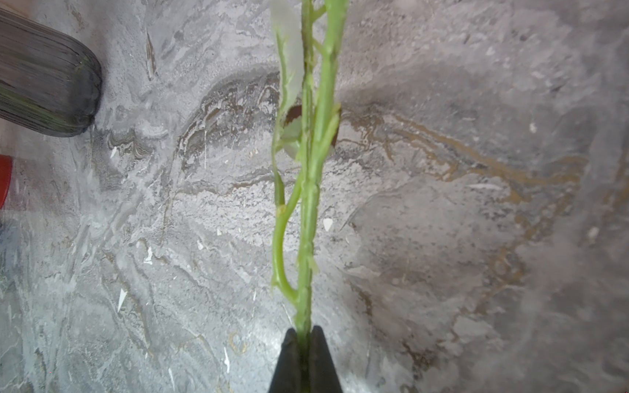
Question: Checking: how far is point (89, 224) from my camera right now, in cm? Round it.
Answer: 25 cm

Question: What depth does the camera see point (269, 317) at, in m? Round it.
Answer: 0.13 m

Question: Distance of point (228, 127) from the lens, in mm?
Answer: 168 mm

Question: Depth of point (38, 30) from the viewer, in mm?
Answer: 229 mm

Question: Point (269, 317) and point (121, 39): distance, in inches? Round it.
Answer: 12 in

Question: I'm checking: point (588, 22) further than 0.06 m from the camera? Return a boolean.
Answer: true

